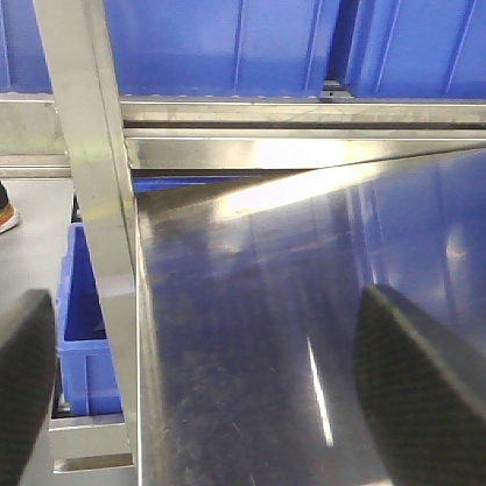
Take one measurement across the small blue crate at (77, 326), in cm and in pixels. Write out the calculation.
Physical size ≈ 29.3 cm
Edges: (64, 259), (95, 414)
Size in pixels = √((95 - 64)² + (414 - 259)²) = 158 px
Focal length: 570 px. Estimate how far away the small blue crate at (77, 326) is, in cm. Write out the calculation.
Depth = focal length · physical size / size in pixels = 570 · 29.3 / 158 = 105.7 cm
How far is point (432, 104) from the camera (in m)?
0.727
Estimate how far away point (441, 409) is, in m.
0.083
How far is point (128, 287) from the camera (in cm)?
70.9
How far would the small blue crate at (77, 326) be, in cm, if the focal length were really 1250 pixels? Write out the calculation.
Depth = focal length · physical size / size in pixels = 1250 · 29.3 / 158 = 231.8 cm
